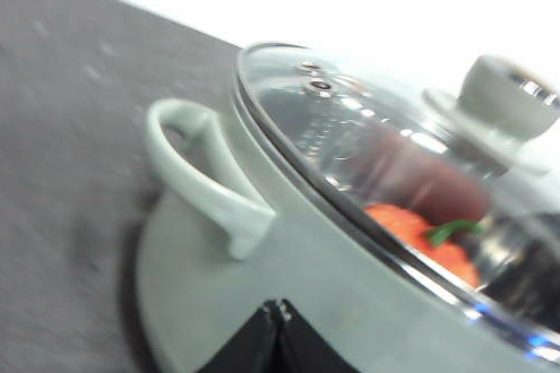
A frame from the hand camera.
Question: If the steamer at (281, 280) and the orange pumpkin at (422, 237) were accidentally swapped, on which side of the orange pumpkin at (422, 237) would the steamer at (281, 280) then be, right or left?
Answer: right

Question: A rangefinder aimed at the steamer at (281, 280) accidentally measured the orange pumpkin at (422, 237) instead. Is the resulting reading for the steamer at (281, 280) too high or too low?
Answer: too high

Question: If a tracker's offset is estimated x minus true x (rightward positive), and it put the estimate on the steamer at (281, 280) when the truth was the orange pumpkin at (422, 237), is the offset positive or negative?
Answer: negative

